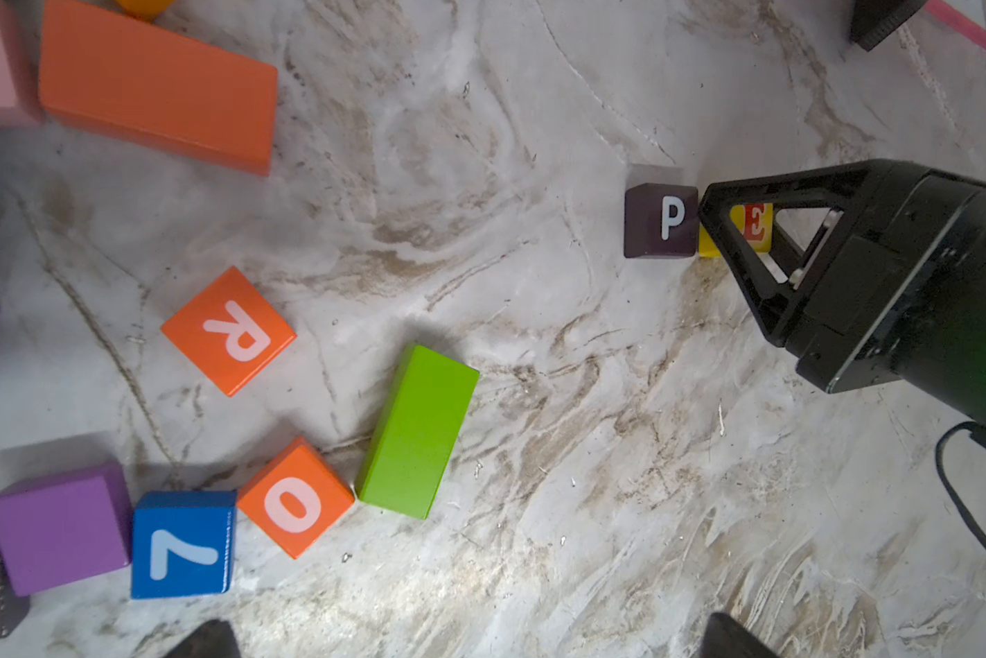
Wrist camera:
Q1. Which way would a fan aimed from the plain green bar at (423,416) at the purple block at (58,517) push the air, left or right as seen by the camera?
A. right B. left
A1. B.

Q2. A vertical partition drawn in the image halfway between the purple block at (58,517) and the plain green bar splits the picture in two. Which part holds the plain green bar: right or left?
A. right B. left
A2. A.

Q3. If the image is revealed gradually from the bottom up, which of the purple block at (58,517) or the plain green bar appears first?
A. the purple block B. the plain green bar
A3. A.

Q4. When handing tools across in bottom-to-top image order, which of the purple block at (58,517) or the plain green bar passes over last?
A. the plain green bar B. the purple block
A4. A.

